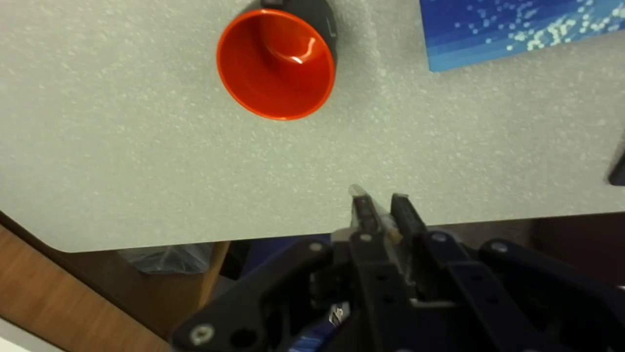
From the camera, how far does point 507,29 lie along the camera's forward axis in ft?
0.85

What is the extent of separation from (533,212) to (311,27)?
35.6 cm

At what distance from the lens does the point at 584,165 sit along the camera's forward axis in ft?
1.23

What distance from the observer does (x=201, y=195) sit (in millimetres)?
520

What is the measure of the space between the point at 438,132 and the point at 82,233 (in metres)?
0.64

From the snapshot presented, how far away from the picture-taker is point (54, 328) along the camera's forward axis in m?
0.86

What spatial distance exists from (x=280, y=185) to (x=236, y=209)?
0.10 m

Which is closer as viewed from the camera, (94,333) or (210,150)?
(210,150)

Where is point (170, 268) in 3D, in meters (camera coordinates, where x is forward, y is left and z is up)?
(1.564, 0.627, -0.399)

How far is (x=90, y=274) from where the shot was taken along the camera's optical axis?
3.400 ft

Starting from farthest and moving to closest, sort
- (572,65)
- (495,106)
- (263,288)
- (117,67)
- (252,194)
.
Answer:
(252,194), (117,67), (495,106), (572,65), (263,288)

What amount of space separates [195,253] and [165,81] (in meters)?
1.19

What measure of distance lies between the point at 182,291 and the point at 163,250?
18.8 centimetres

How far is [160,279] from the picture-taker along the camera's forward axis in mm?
1559

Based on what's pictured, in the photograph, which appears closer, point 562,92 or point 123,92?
point 562,92

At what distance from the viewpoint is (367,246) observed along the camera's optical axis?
123mm

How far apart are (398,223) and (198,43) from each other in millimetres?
292

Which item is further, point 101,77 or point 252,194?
point 252,194

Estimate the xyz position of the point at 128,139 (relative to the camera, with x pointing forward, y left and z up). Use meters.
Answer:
(0.467, 0.241, 0.049)

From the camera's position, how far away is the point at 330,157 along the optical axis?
0.43 meters

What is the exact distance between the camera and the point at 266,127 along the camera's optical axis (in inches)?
16.26

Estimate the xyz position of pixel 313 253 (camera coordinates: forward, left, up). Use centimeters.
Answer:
(11.6, 0.0, -2.5)

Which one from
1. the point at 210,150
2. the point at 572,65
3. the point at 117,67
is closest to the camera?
the point at 572,65
